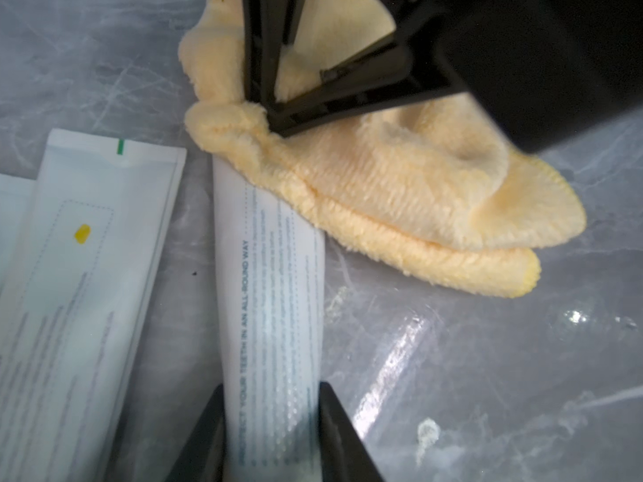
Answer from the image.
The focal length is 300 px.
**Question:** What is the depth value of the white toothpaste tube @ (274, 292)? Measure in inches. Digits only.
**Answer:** 3.5

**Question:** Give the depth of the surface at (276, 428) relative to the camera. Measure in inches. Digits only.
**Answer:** 3.0

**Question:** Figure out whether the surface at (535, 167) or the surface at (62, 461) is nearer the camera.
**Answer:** surface at (62, 461)

